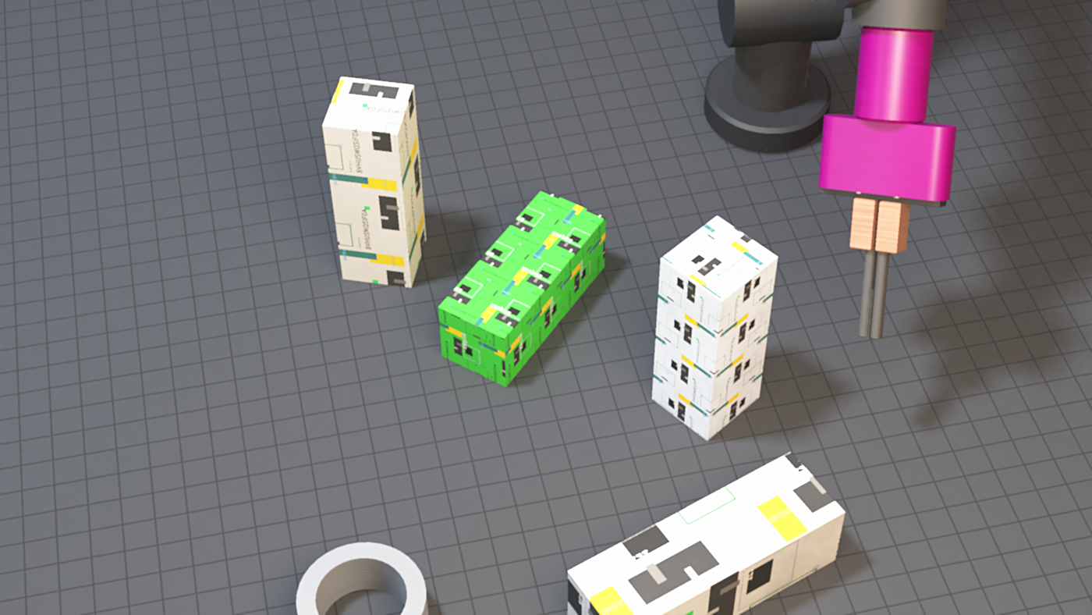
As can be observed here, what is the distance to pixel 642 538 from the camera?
149.3 cm

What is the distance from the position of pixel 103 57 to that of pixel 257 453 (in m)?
0.599

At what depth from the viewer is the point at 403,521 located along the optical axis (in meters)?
1.595

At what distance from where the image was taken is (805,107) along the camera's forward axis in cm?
189.9

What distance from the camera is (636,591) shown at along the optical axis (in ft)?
4.789

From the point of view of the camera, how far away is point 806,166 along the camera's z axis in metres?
1.890

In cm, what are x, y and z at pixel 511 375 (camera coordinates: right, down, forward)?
(-3.3, 6.4, 169.4)

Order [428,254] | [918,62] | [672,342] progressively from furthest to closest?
[428,254]
[672,342]
[918,62]

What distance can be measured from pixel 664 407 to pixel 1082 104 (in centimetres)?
62.8

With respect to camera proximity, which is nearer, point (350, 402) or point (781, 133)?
point (350, 402)

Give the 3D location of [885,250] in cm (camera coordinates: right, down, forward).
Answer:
(28.9, -4.9, 153.3)

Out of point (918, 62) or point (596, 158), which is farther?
point (596, 158)

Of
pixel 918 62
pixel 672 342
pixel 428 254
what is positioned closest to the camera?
pixel 918 62

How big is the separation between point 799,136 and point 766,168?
48 mm

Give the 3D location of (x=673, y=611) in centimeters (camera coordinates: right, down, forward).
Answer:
(10.3, 24.5, 145.5)

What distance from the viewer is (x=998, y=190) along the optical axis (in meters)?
1.865

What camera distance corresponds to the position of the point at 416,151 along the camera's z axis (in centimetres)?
172.1

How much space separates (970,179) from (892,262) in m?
0.151

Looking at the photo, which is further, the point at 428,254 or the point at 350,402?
the point at 428,254

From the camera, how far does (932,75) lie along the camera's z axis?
198.4 cm

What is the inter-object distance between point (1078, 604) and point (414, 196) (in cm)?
71.2

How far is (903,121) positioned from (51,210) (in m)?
0.883

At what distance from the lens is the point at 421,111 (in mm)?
1949
